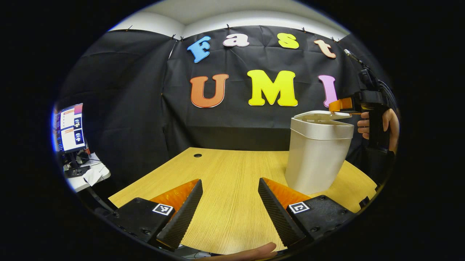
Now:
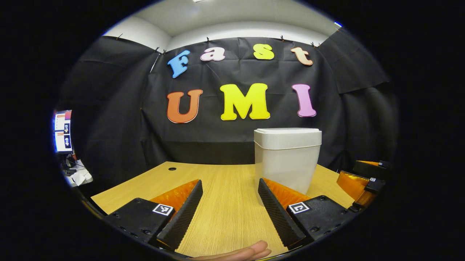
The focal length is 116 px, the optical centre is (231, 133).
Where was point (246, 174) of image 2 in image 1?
[273, 161]
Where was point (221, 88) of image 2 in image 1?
[248, 73]
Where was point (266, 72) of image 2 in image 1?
[292, 60]
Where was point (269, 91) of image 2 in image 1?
[296, 79]
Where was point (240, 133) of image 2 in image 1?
[268, 119]
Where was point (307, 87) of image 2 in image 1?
[332, 78]
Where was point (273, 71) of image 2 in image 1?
[300, 60]
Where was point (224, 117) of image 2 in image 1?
[252, 102]
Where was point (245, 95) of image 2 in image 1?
[273, 81]
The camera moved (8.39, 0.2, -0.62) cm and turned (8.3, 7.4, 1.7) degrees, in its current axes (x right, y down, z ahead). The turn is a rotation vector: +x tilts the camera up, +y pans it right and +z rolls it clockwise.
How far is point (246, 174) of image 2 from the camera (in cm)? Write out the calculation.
Same point in image 1: (273, 161)
Lens distortion: too large to triangulate
Depth by eye ≈ 59.2 cm
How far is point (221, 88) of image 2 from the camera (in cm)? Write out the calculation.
Same point in image 1: (248, 73)
Lens distortion: too large to triangulate
Depth by eye ≈ 78.5 cm
